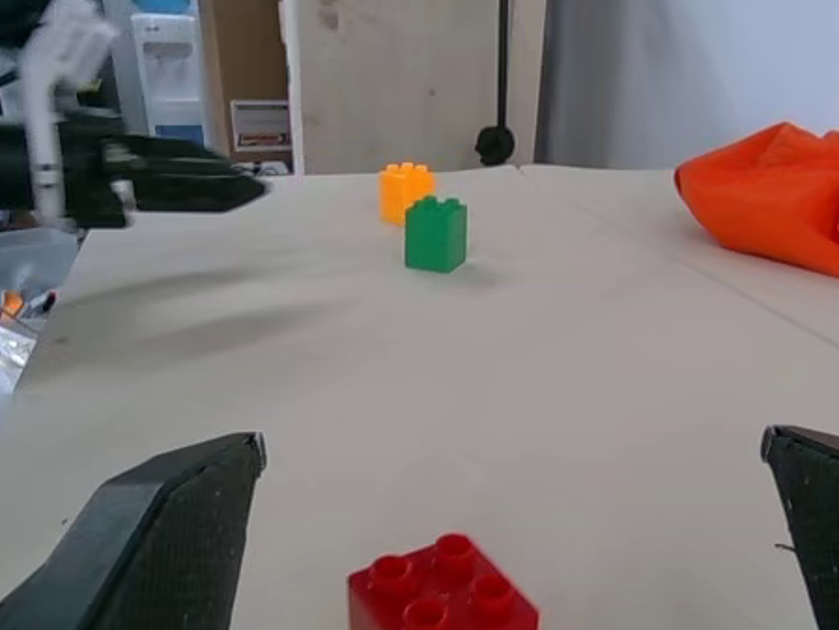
Question: Please work out how wide the green plastic cube at pixel (x=434, y=230) is.
Answer: 3.9 cm

Question: What depth does the camera see the green plastic cube at pixel (x=434, y=230) at?
Answer: 46.8 cm

Question: Distance of the green plastic cube at pixel (x=434, y=230) relative to the small yellow-orange studded plastic cube at pixel (x=406, y=184)?
Answer: 11.1 cm

